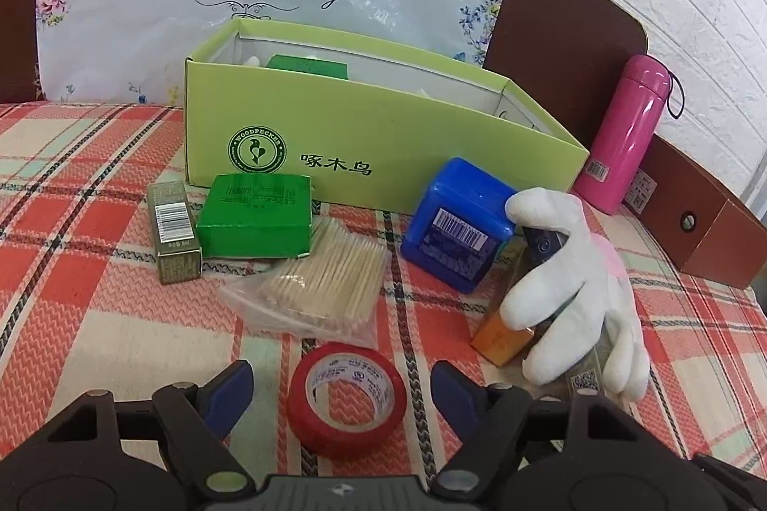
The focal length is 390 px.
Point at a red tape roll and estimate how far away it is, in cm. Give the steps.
Pixel: (357, 366)
Opposite edges: (288, 390), (403, 415)
Apparent span = sqrt((403 - 288)**2 + (415 - 390)**2) = 118 px
Real span ~ 4.6 cm
Depth = focal length * real span / apparent span = 390 * 4.6 / 118 = 15.2 cm
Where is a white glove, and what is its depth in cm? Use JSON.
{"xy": [577, 275], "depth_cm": 18.4}
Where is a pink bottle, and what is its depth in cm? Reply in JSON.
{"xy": [644, 87], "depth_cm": 29.8}
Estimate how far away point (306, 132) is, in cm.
22.5
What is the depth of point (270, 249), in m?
0.200
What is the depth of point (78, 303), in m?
0.165
